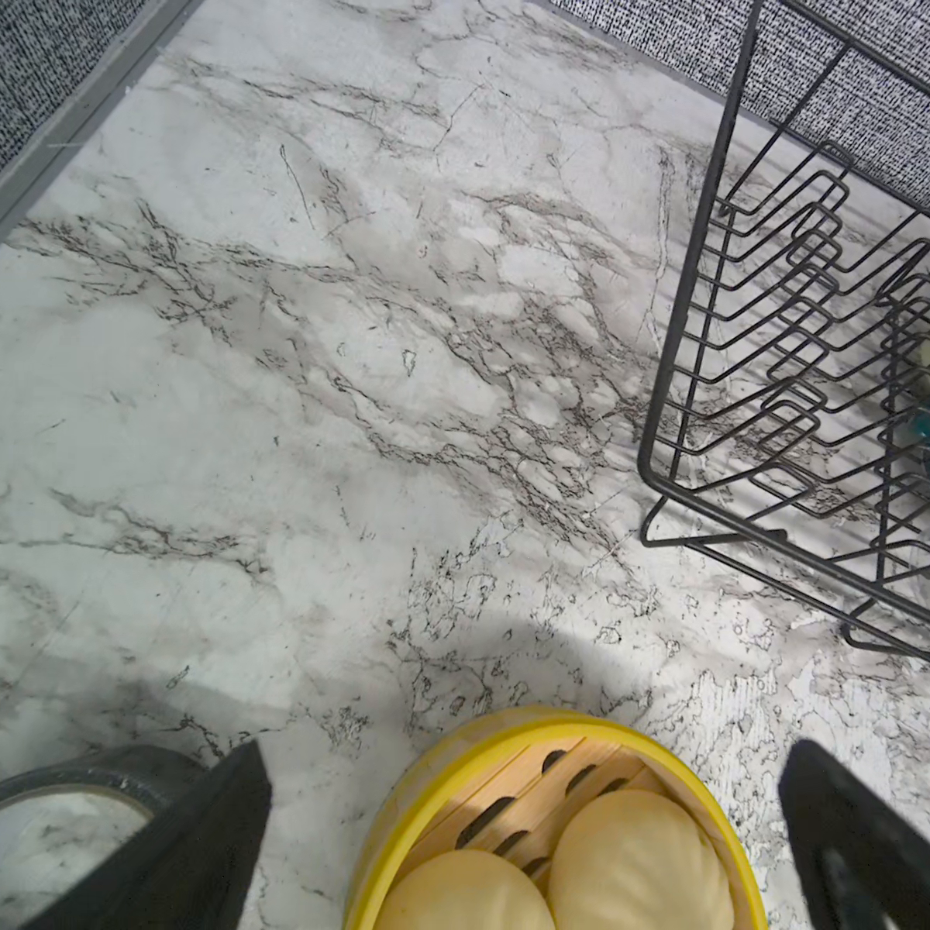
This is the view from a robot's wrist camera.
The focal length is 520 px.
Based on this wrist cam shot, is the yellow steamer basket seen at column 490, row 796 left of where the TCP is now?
yes
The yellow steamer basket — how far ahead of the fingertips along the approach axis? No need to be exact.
8 cm
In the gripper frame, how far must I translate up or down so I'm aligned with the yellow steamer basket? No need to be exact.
down 13 cm
